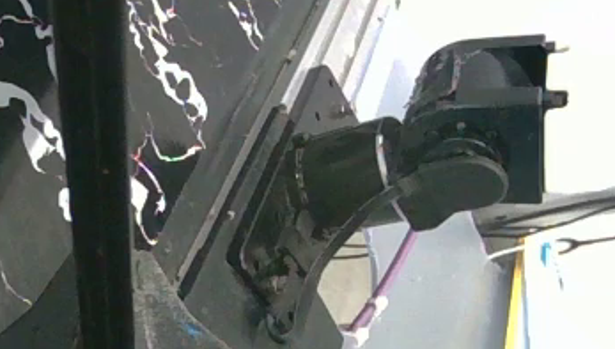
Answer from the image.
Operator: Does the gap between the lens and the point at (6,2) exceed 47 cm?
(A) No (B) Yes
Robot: A
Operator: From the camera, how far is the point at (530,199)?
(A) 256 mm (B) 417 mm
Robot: B
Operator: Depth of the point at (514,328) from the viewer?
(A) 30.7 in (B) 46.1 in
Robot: A
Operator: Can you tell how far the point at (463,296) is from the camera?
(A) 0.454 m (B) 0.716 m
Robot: B
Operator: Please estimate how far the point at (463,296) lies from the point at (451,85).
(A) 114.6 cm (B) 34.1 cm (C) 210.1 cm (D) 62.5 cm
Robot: B
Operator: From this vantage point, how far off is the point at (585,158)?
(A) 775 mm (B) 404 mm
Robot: B
